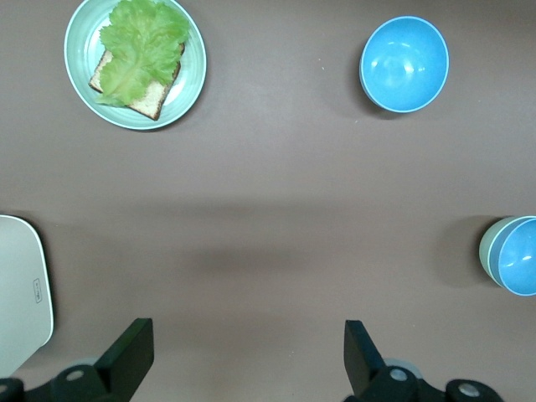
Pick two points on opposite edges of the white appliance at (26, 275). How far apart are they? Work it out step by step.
True span ≈ 20.5 cm
Opposite edges: (26, 222), (26, 359)
Span in pixels = 359 − 222 = 137 px
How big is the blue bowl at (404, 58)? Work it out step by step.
True span ≈ 12.9 cm
Opposite edges: (363, 50), (446, 78)
Span in pixels = √((446 − 363)² + (78 − 50)²) = 88 px
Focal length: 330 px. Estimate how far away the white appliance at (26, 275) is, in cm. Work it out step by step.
Depth = focal length × true span / span in pixels = 330 × 20.5 / 137 = 49.4 cm
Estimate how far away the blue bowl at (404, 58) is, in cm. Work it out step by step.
Depth = focal length × true span / span in pixels = 330 × 12.9 / 88 = 48.4 cm
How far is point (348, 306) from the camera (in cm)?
59.1
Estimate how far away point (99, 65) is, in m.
0.47
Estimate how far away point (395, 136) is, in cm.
53.3
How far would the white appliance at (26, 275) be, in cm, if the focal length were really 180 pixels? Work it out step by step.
Depth = focal length × true span / span in pixels = 180 × 20.5 / 137 = 26.9 cm
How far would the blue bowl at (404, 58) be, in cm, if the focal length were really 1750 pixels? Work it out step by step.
Depth = focal length × true span / span in pixels = 1750 × 12.9 / 88 = 256.5 cm
